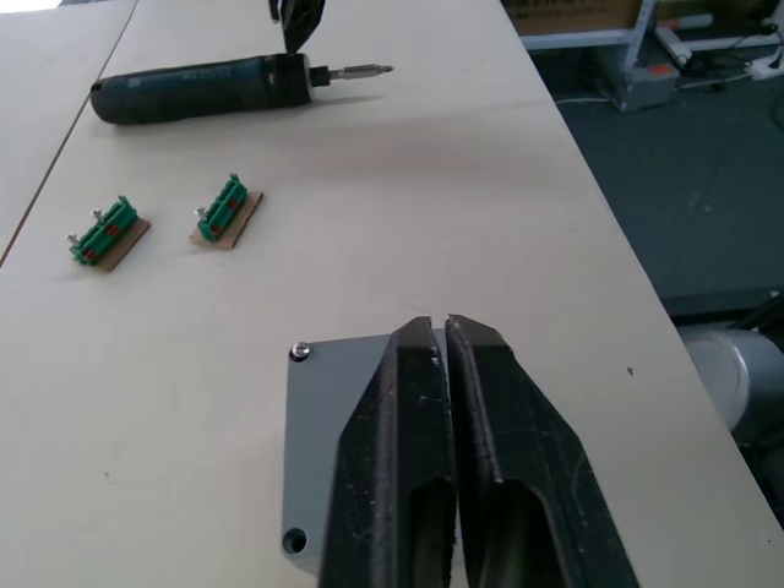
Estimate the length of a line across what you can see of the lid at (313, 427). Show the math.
Actual size ≈ 6.8 cm
Opposite edges: (281, 534), (341, 339)
Size in pixels = √((341 − 281)² + (534 − 339)²) = 204 px
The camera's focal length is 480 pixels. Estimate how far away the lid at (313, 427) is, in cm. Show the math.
Distance from the camera = focal length × actual size / size in pixels = 480 × 6.8 / 204 = 16.0 cm
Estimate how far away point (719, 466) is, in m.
0.202
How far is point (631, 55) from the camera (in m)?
1.448
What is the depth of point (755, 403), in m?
0.315
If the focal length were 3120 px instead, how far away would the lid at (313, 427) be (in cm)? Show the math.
Distance from the camera = focal length × actual size / size in pixels = 3120 × 6.8 / 204 = 104.0 cm
